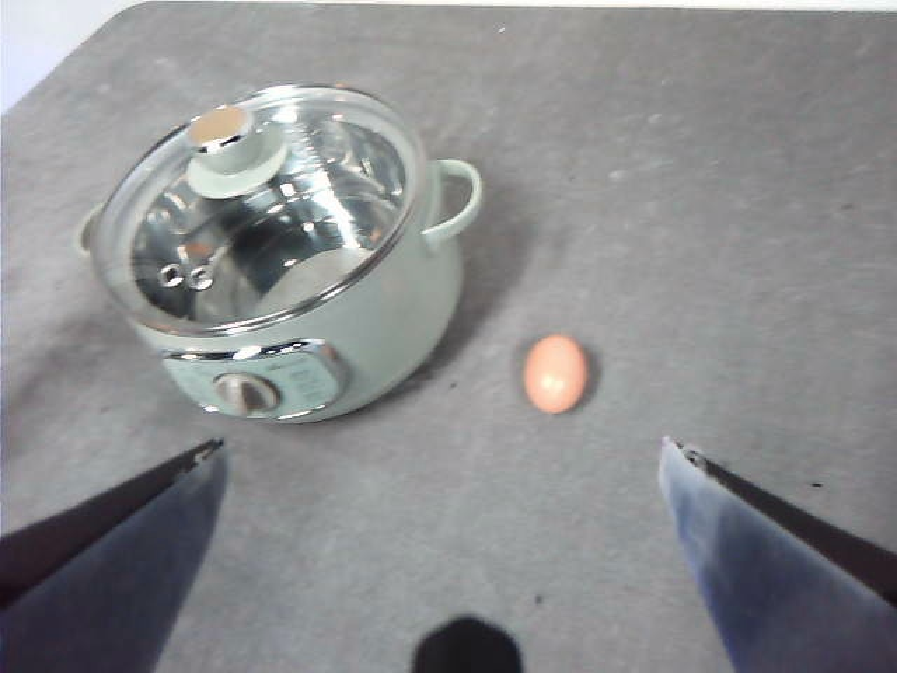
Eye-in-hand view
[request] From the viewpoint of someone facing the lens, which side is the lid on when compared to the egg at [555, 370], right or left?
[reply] right
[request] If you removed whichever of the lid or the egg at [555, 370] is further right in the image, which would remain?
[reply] the lid
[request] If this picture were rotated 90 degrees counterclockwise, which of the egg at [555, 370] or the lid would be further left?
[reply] the lid
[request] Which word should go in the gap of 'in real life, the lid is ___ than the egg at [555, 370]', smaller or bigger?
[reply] bigger
